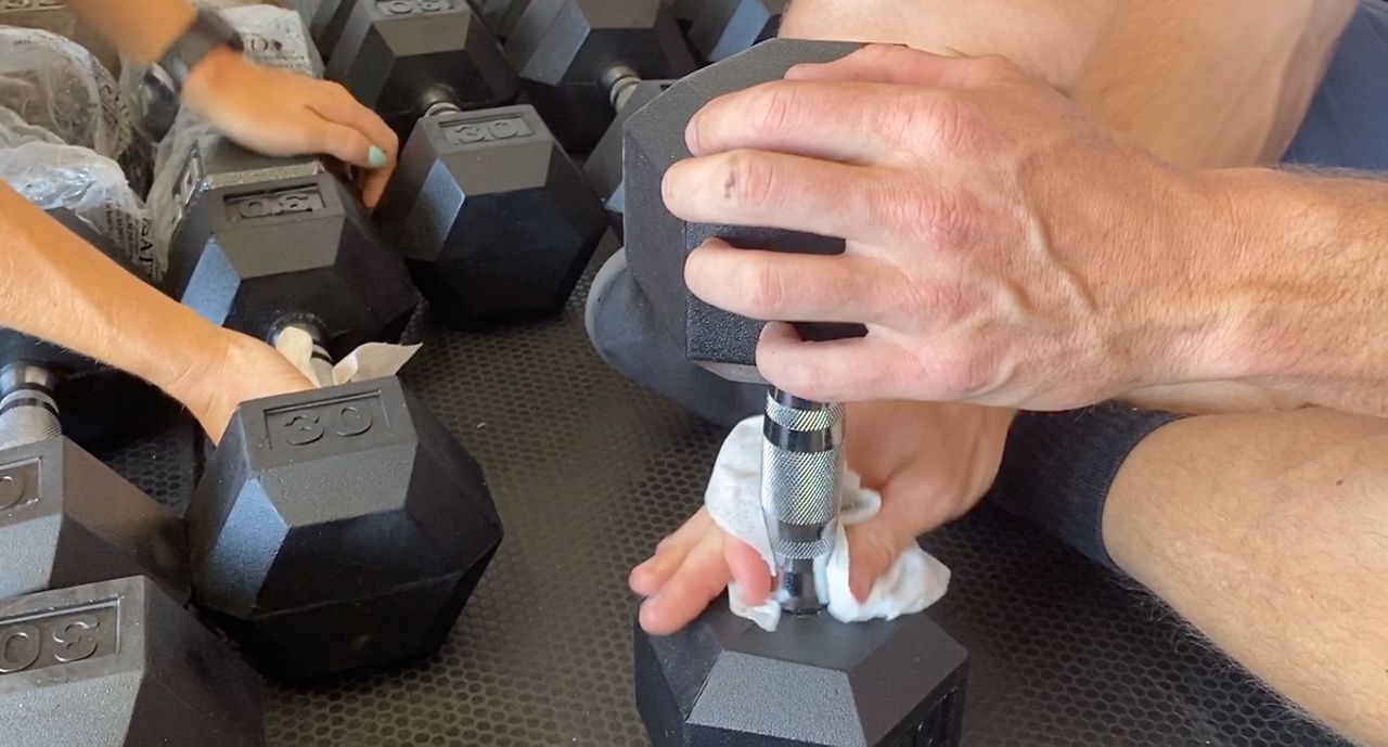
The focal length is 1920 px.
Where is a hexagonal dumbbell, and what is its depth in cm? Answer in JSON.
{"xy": [797, 494], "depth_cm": 77.0}
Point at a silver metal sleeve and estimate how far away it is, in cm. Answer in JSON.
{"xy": [801, 494], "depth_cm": 77.0}
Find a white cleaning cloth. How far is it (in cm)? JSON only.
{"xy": [857, 507], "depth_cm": 91.3}
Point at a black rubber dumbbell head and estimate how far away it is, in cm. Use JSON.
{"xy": [682, 236], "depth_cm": 69.9}
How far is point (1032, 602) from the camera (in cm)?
98.6
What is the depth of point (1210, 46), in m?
1.044
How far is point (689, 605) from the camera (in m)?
0.846
